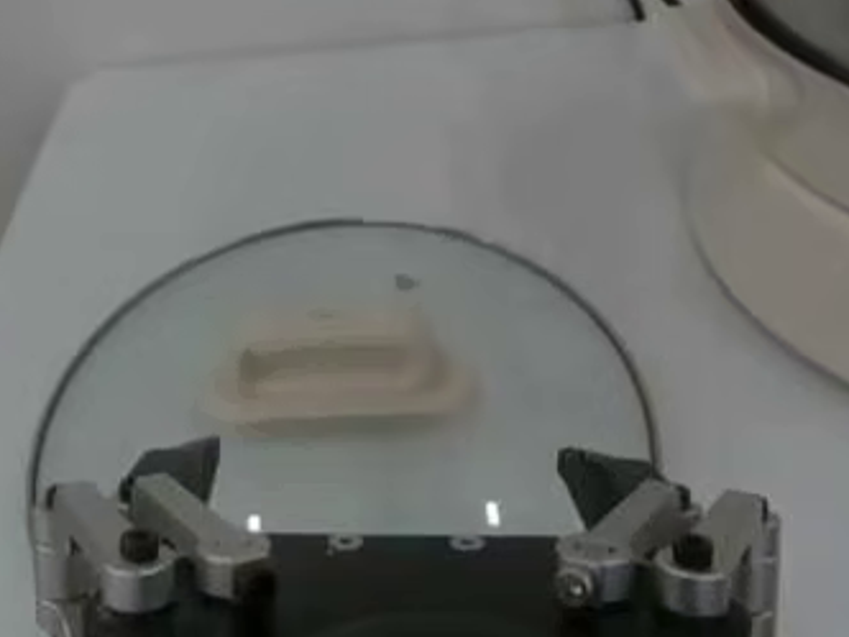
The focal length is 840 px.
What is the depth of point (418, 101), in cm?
59.4
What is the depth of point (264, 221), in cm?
50.4
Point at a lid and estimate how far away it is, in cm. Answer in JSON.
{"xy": [389, 361], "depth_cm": 36.5}
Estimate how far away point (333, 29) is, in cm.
64.8
